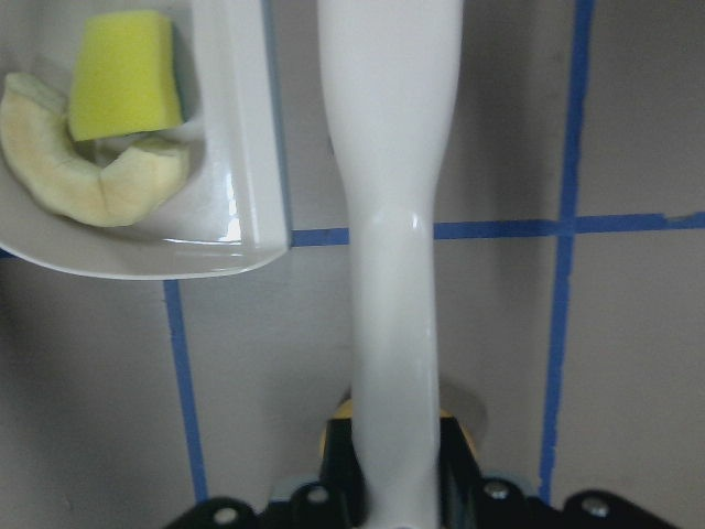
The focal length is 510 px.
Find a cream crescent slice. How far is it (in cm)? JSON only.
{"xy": [94, 176], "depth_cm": 27.1}
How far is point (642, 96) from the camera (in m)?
0.275
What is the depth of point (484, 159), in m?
0.289
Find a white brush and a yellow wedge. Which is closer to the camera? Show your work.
White brush: pixel (392, 219), depth ≈ 13.8 cm
Yellow wedge: pixel (123, 78), depth ≈ 25.9 cm
Depths: 13.8 < 25.9
Closer to the camera: white brush
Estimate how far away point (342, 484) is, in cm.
12.0
